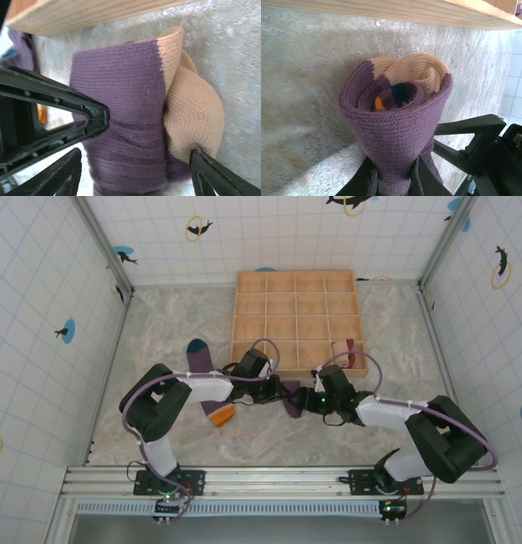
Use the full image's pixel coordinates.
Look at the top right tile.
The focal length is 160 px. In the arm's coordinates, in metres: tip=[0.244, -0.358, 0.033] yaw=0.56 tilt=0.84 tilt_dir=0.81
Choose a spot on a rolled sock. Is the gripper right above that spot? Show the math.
Rolled sock: at (395, 118)
Going straight down, the gripper lands at: (365, 138)
Error right in the image ≈ -0.020 m (measured in the arm's xy plane; from this camera angle, the point appears right of the landing spot)
Error up in the image ≈ 0.035 m
Image right, in the arm's axes = (cos(yaw), sin(yaw)) = (cos(0.56), sin(0.56)) = (0.847, 0.531)
Image up, in the arm's axes = (-sin(yaw), cos(yaw)) = (-0.531, 0.847)
Move = error right · image right + error up · image up = -0.020 · (0.847, 0.531) + 0.035 · (-0.531, 0.847) = (-0.036, 0.019) m
Target = tip + move = (0.244, -0.358) + (-0.036, 0.019) = (0.208, -0.339) m
Length of the move = √((-0.036)² + 0.019²) = 0.041 m
Lined up (within 0.02 m)? 0.041 ≥ 0.02, so no
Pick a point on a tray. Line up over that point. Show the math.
Tray: at (383, 10)
Going straight down, the gripper lands at: (365, 138)
Error right in the image ≈ -0.002 m
Error up in the image ≈ 0.077 m
Image right, in the arm's axes = (cos(yaw), sin(yaw)) = (cos(0.56), sin(0.56)) = (0.847, 0.531)
Image up, in the arm's axes = (-sin(yaw), cos(yaw)) = (-0.531, 0.847)
Move = error right · image right + error up · image up = -0.002 · (0.847, 0.531) + 0.077 · (-0.531, 0.847) = (-0.043, 0.064) m
Target = tip + move = (0.244, -0.358) + (-0.043, 0.064) = (0.201, -0.294) m
Length of the move = √((-0.043)² + 0.064²) = 0.077 m
Already lined up (within 0.02 m)? 0.077 ≥ 0.02, so no
